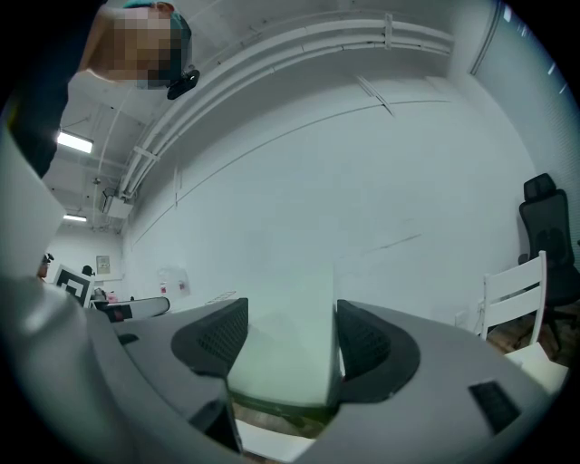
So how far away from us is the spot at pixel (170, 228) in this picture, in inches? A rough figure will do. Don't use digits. Fifty-nine inches.
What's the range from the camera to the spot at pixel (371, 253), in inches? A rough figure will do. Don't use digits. Thirty inches.
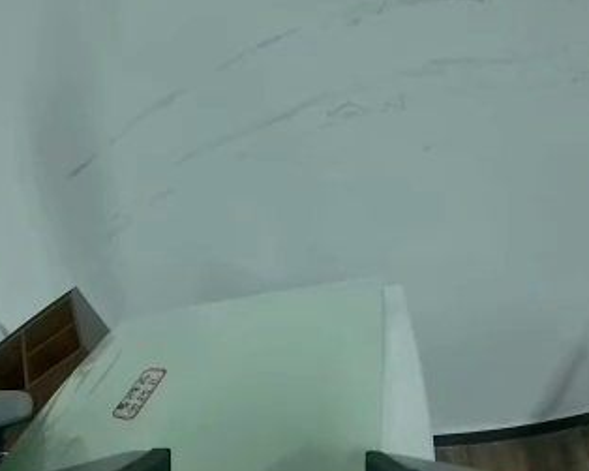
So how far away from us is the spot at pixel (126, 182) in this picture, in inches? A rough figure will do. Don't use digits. Twenty-one inches.
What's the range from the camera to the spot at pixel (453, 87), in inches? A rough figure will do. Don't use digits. Fifteen inches.
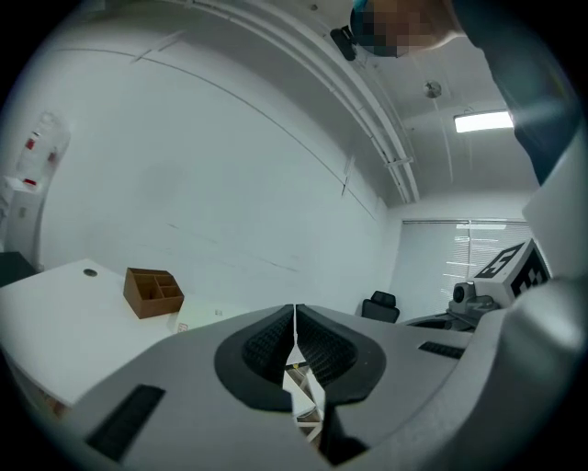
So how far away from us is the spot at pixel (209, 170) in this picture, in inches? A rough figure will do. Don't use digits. Thirty inches.
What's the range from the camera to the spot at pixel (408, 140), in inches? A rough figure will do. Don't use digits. Fifty-eight inches.
